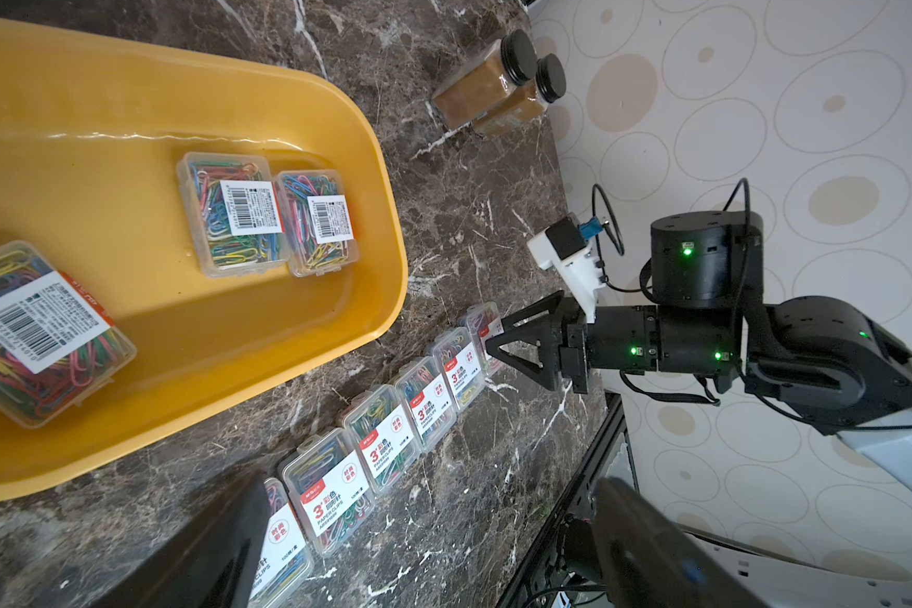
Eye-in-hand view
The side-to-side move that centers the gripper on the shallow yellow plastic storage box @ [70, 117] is 7.2 inches to the left.
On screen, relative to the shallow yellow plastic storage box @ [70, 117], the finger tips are lower.
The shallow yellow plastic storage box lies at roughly 7.0 inches from the camera.
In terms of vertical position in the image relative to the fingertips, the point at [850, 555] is further down.
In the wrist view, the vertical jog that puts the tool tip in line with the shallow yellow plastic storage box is 3.3 inches up.
